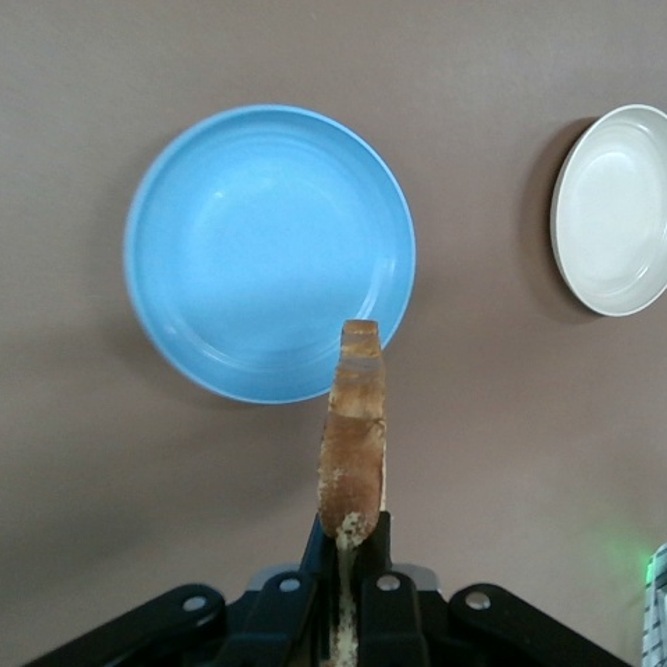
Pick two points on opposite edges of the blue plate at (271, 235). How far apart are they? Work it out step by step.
Physical size ≈ 19.9 cm
Edge pixels: (155, 343), (381, 160)
Size in pixels = √((381 - 155)² + (343 - 160)²) = 291 px
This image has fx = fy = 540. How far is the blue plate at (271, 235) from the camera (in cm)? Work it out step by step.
Depth = focal length · physical size / size in pixels = 540 · 19.9 / 291 = 36.9 cm
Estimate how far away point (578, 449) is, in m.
0.59
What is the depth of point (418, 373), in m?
0.47
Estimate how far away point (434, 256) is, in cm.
45.3
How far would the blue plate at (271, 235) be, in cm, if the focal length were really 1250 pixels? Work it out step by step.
Depth = focal length · physical size / size in pixels = 1250 · 19.9 / 291 = 85.5 cm
